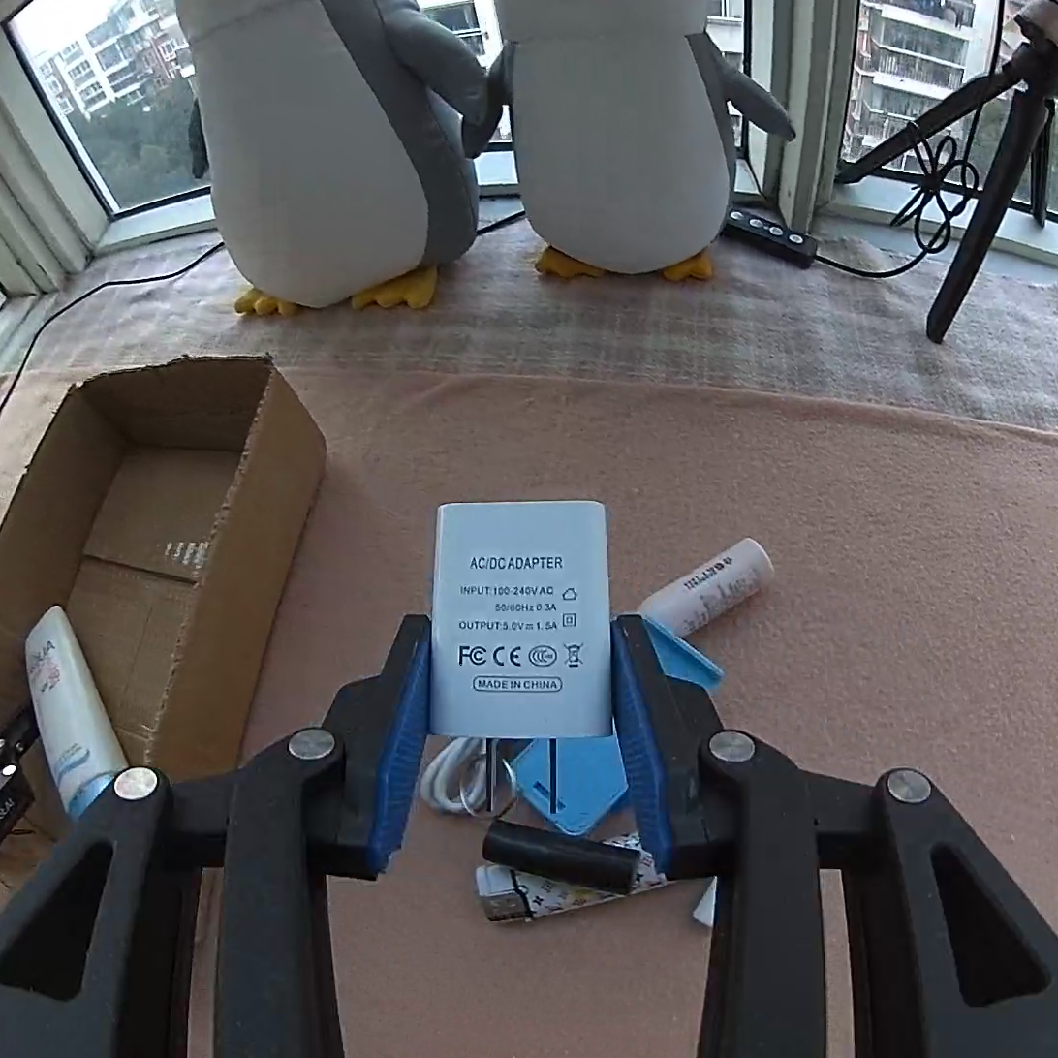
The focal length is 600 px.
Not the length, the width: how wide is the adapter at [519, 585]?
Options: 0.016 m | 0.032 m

0.032 m

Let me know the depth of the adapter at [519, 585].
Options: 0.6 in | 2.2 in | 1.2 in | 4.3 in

4.3 in

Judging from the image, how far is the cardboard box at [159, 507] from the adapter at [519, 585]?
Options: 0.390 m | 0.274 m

0.274 m

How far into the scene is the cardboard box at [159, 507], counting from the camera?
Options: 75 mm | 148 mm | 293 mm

293 mm

